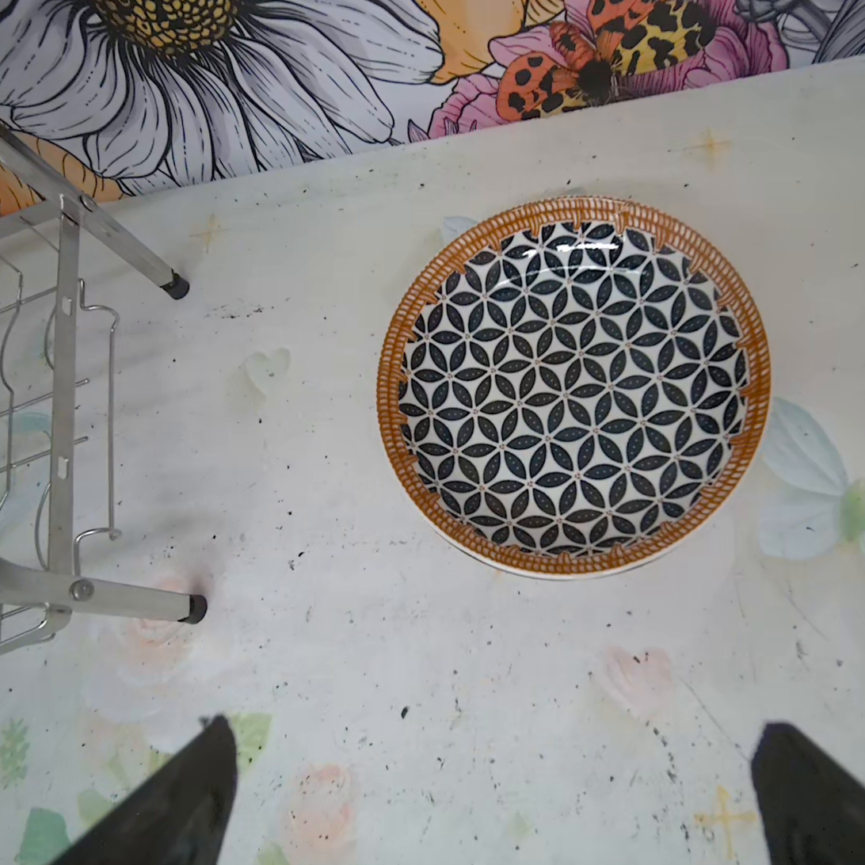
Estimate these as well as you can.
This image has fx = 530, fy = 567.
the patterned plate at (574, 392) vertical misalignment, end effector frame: down 22 millimetres
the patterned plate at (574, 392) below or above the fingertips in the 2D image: above
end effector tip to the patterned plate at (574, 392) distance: 229 millimetres
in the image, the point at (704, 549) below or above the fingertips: above
